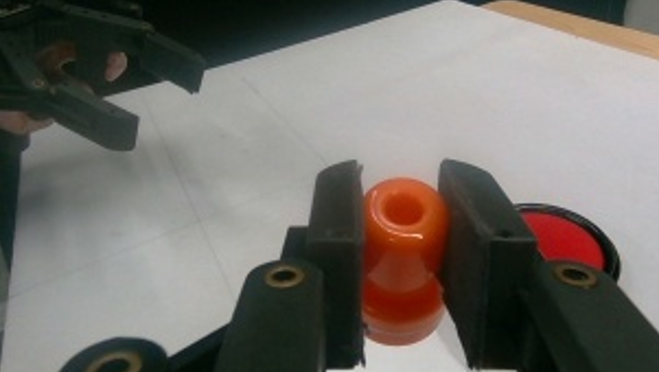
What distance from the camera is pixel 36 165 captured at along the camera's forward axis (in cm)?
38.8

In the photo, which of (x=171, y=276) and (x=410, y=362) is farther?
(x=171, y=276)

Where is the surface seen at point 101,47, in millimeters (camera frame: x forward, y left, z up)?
(291, 136, 84)

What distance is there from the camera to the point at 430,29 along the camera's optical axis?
514 mm

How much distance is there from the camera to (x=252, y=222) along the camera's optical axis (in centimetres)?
29.3

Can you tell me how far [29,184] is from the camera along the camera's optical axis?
0.365m

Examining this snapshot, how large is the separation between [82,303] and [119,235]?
53 mm

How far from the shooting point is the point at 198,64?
300 millimetres

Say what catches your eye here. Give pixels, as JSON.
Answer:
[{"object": "small orange stamp", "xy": [401, 252]}]

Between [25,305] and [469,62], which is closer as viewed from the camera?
[25,305]

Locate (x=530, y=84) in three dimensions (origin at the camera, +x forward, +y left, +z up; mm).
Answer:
(382, -167, 84)

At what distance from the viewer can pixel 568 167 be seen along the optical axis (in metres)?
0.288

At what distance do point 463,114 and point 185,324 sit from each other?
24.3 cm

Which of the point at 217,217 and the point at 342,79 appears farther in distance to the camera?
the point at 342,79

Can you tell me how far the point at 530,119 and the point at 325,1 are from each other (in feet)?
1.683

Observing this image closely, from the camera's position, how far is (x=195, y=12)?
26.00 inches

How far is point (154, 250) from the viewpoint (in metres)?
0.285

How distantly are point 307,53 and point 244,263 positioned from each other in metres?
0.302
